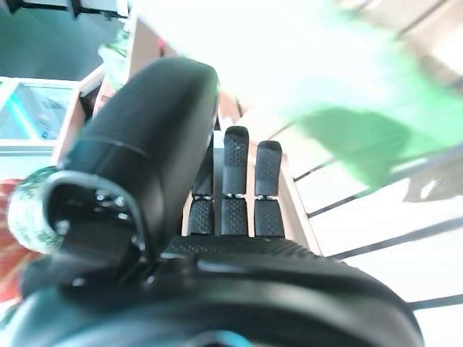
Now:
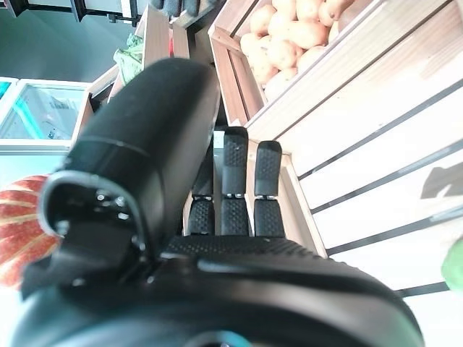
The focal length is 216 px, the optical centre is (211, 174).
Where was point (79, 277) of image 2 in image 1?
on the gripper
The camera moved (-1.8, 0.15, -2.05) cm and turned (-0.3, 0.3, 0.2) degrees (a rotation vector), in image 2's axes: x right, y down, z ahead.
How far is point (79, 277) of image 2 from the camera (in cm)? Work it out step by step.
Same point in image 1: it moves with the camera, so can't triangulate
Depth by eye ≈ 5.0 cm
